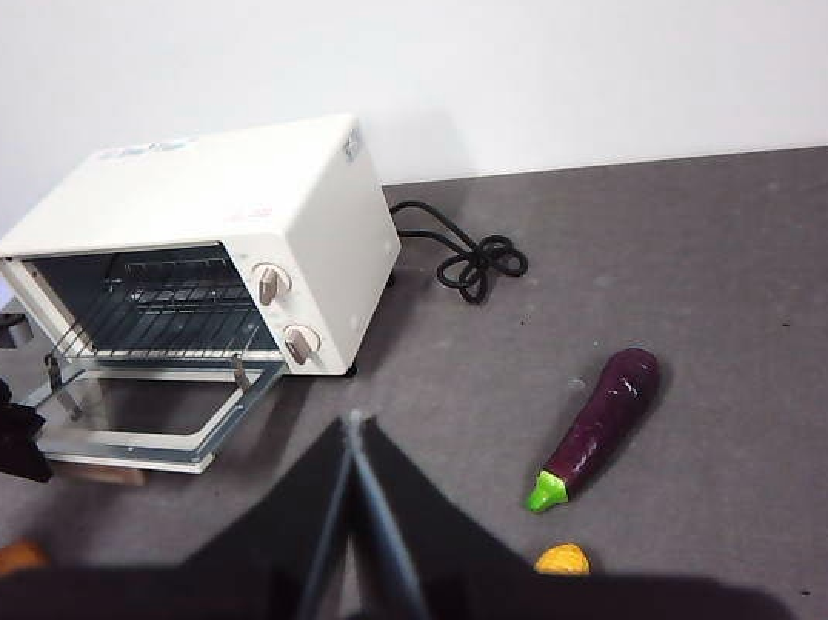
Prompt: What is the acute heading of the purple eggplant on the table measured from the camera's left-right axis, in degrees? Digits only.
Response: 51

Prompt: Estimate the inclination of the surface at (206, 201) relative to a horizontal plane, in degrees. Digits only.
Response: 0

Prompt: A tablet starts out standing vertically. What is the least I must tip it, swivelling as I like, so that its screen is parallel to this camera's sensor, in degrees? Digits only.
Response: 39

